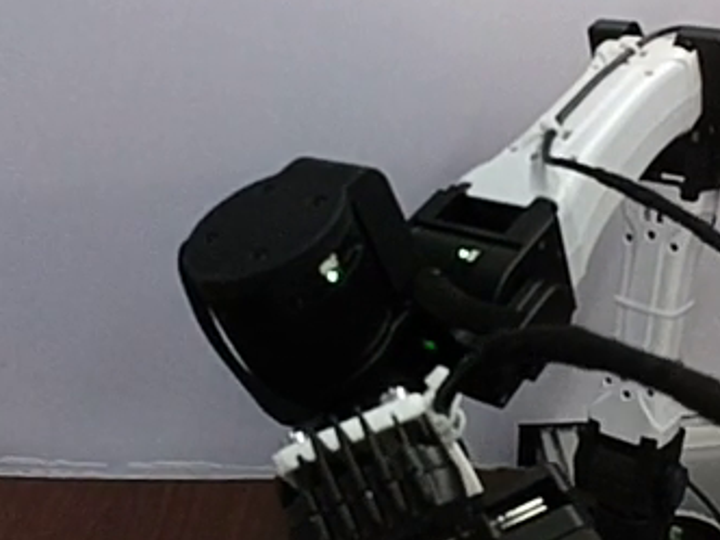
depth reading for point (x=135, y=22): 0.660 metres.
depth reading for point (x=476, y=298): 0.281 metres.
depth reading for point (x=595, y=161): 0.340 metres.
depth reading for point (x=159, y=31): 0.662 metres.
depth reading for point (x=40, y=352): 0.789 metres.
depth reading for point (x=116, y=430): 0.813 metres.
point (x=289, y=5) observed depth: 0.645 metres.
